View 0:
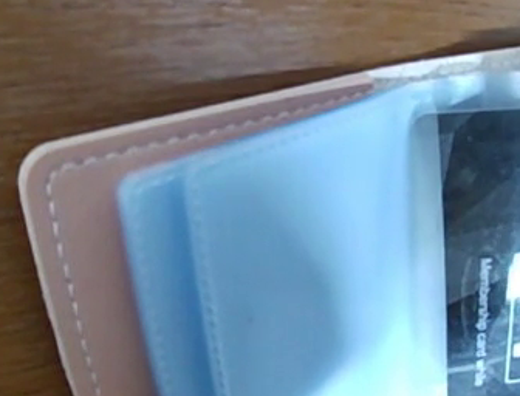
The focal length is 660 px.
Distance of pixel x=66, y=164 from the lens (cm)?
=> 8.3cm.
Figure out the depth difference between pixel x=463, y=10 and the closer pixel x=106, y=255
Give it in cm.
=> 2.5cm.
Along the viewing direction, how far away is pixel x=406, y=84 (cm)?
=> 10.6cm.
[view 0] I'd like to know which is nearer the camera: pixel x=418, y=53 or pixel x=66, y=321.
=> Pixel x=66, y=321.
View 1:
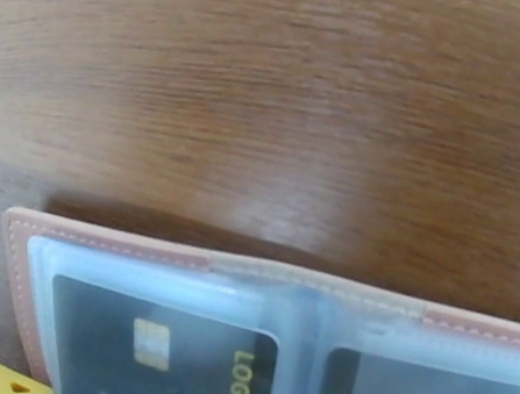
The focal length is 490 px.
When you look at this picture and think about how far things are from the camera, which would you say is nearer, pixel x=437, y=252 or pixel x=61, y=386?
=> Pixel x=437, y=252.
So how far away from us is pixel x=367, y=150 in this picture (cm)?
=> 8.7cm.
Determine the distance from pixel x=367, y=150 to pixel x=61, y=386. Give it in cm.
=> 9.3cm.
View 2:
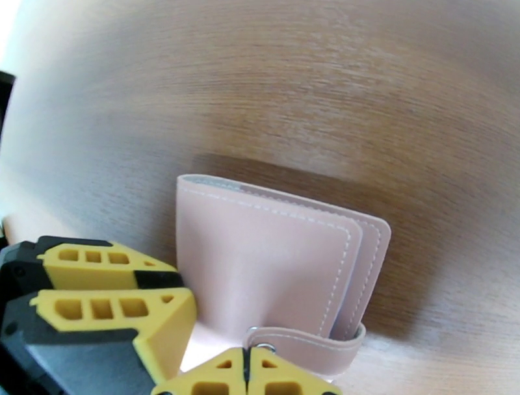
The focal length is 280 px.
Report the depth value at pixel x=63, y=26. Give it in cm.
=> 13.8cm.
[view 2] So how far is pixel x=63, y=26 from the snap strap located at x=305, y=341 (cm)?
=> 27.8cm.
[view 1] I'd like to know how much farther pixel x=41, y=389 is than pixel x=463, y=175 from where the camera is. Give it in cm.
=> 3.3cm.
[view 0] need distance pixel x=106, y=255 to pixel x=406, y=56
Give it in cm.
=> 6.0cm.
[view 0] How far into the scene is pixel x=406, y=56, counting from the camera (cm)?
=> 10.8cm.
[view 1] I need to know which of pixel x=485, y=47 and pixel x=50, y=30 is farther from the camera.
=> Pixel x=50, y=30.
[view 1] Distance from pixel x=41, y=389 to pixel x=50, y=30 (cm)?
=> 9.3cm.
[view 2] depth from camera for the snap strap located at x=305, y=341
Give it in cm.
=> 8.6cm.
